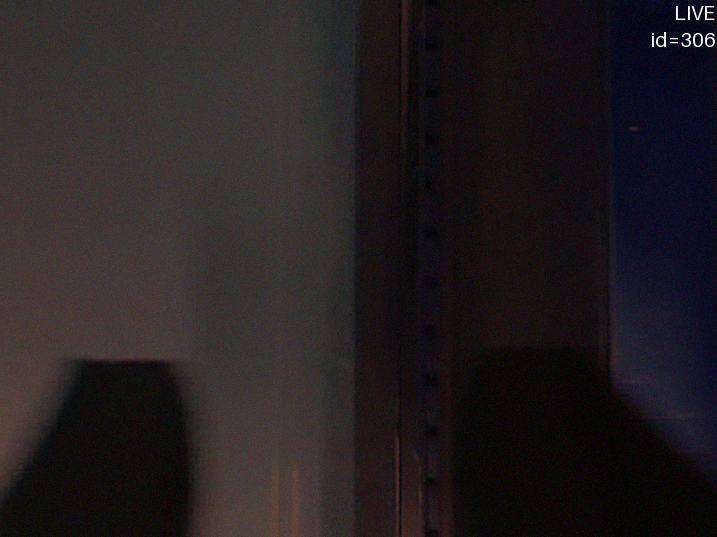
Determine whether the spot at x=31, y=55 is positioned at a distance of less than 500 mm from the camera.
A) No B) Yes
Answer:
B)
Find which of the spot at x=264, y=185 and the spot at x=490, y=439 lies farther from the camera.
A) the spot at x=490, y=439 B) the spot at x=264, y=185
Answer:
B)
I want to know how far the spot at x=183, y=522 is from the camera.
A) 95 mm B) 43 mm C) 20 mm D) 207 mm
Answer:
A)
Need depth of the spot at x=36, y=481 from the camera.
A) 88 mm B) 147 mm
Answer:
A)
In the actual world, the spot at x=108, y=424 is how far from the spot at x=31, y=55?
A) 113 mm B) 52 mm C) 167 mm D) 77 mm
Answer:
C)
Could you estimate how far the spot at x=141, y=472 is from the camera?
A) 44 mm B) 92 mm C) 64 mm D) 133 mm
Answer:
B)
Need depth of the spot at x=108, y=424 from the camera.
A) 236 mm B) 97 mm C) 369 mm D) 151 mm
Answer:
B)
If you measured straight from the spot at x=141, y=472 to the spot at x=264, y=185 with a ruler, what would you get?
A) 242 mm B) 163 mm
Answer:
B)
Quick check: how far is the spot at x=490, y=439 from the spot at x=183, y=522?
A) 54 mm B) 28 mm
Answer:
B)
